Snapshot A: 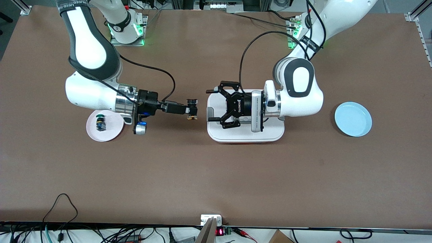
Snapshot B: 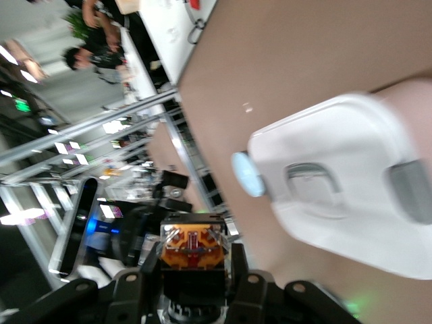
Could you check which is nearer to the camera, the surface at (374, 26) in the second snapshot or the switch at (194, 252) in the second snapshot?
The switch at (194, 252) in the second snapshot is in front.
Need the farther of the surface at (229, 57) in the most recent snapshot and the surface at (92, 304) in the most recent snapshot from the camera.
The surface at (229, 57) in the most recent snapshot.
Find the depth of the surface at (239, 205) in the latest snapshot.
I'd say 50.7 inches.
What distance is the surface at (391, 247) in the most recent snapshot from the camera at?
Approximately 12.8 inches.
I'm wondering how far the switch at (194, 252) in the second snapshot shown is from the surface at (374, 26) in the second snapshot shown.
roughly 16.0 inches
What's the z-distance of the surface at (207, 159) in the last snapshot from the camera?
I'd say 57.1 inches.
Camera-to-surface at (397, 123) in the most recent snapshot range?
It's 10.5 inches away.
